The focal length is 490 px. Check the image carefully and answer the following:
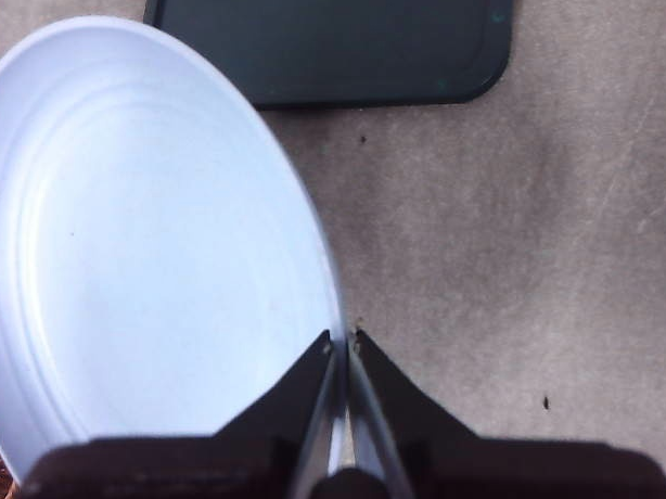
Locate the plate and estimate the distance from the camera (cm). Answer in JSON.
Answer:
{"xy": [151, 251], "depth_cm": 18.9}

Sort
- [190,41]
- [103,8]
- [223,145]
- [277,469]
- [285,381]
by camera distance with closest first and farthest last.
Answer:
[277,469] → [285,381] → [223,145] → [190,41] → [103,8]

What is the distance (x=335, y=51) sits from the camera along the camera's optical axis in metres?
0.292

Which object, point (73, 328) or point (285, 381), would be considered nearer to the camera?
point (285, 381)

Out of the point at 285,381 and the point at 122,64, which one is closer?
the point at 285,381

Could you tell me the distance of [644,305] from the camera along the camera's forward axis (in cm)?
20.8

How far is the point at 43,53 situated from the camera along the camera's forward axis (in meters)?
0.171

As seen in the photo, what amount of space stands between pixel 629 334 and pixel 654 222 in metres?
0.050

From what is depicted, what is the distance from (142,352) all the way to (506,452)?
0.567 feet

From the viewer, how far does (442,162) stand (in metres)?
0.259

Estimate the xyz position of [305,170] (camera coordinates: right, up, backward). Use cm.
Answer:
(-1.7, 4.8, -30.0)

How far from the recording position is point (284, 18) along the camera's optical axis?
0.313 meters

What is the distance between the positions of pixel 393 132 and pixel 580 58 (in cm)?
9.8

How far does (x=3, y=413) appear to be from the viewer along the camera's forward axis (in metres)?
0.215

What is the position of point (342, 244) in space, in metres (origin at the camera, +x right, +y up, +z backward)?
(0.005, 0.003, -0.283)

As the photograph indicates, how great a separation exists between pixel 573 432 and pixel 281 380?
0.173 m

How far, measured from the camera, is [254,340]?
0.172 metres

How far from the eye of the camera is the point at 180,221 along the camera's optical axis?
18.0 centimetres
